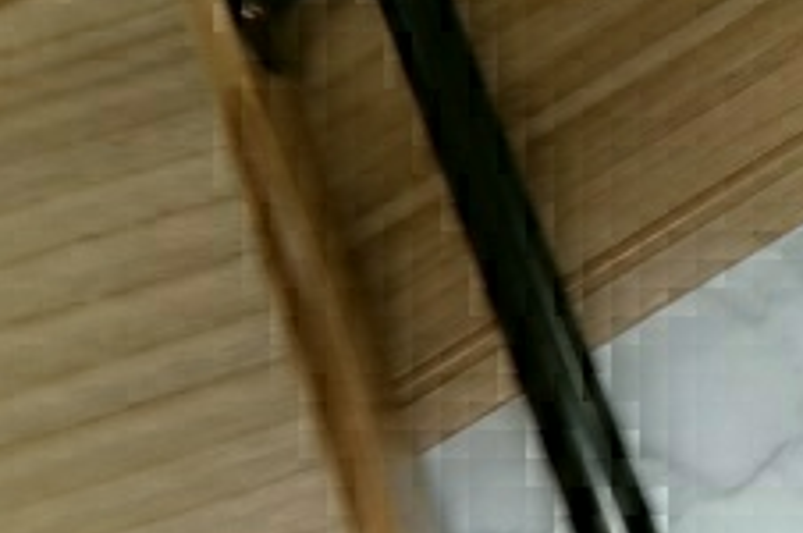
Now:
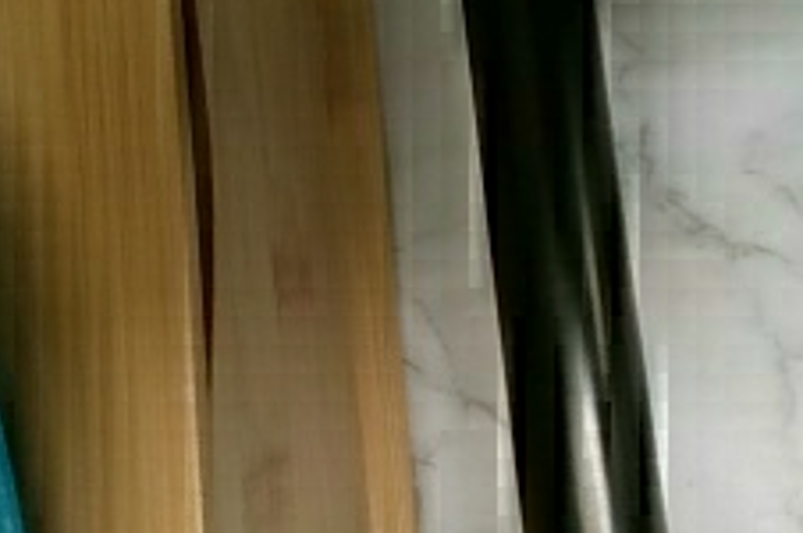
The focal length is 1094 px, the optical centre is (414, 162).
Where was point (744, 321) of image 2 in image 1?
out of view
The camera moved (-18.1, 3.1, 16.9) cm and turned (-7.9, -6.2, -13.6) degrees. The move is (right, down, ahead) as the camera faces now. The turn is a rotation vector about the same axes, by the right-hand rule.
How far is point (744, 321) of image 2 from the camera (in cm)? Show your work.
In image 1: out of view, so can't triangulate
Depth by eye ≈ 22.2 cm
